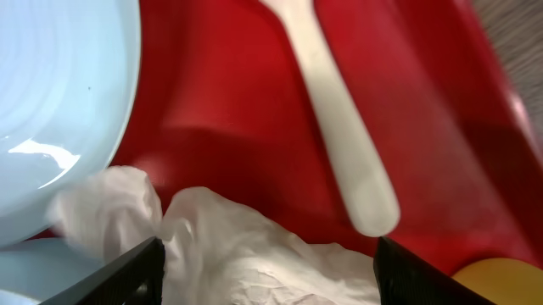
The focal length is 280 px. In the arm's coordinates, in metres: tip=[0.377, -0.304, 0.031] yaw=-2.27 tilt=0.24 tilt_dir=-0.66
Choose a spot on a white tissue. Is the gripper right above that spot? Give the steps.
White tissue: at (240, 262)
Spot straight below the gripper: (270, 211)
Error right in the picture: about -0.013 m
Error up in the picture: about -0.017 m
Picture right, in the arm's axes = (cos(yaw), sin(yaw)) = (cos(-2.27), sin(-2.27)) = (-0.644, -0.765)
Picture up, in the arm's axes = (-sin(yaw), cos(yaw)) = (0.765, -0.644)
Move = error right * picture right + error up * picture up = -0.013 * (-0.644, -0.765) + (-0.017) * (0.765, -0.644) = (-0.005, 0.021) m
Goal = tip + move = (0.377, -0.304) + (-0.005, 0.021) = (0.372, -0.283) m
Length of the move = sqrt((-0.005)^2 + 0.021^2) = 0.022 m
Lined up (within 0.02 m)? 0.022 >= 0.02, so no
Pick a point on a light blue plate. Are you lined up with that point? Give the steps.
Light blue plate: at (70, 39)
Spot straight below the gripper: (270, 211)
Error right in the picture: about -0.080 m
Error up in the picture: about 0.073 m
Picture right, in the arm's axes = (cos(yaw), sin(yaw)) = (cos(-2.27), sin(-2.27)) = (-0.644, -0.765)
Picture up, in the arm's axes = (-sin(yaw), cos(yaw)) = (0.765, -0.644)
Move = error right * picture right + error up * picture up = -0.080 * (-0.644, -0.765) + 0.073 * (0.765, -0.644) = (0.107, 0.014) m
Goal = tip + move = (0.377, -0.304) + (0.107, 0.014) = (0.484, -0.290) m
Length of the move = sqrt(0.107^2 + 0.014^2) = 0.108 m
Lined up (within 0.02 m)? 0.108 >= 0.02, so no
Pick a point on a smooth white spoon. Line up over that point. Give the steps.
Smooth white spoon: at (366, 190)
Spot straight below the gripper: (270, 211)
Error right in the picture: about 0.042 m
Error up in the picture: about 0.013 m
Picture right, in the arm's axes = (cos(yaw), sin(yaw)) = (cos(-2.27), sin(-2.27)) = (-0.644, -0.765)
Picture up, in the arm's axes = (-sin(yaw), cos(yaw)) = (0.765, -0.644)
Move = error right * picture right + error up * picture up = 0.042 * (-0.644, -0.765) + 0.013 * (0.765, -0.644) = (-0.017, -0.041) m
Goal = tip + move = (0.377, -0.304) + (-0.017, -0.041) = (0.360, -0.345) m
Length of the move = sqrt((-0.017)^2 + (-0.041)^2) = 0.044 m
Already lined up (within 0.02 m)? 0.044 >= 0.02, so no
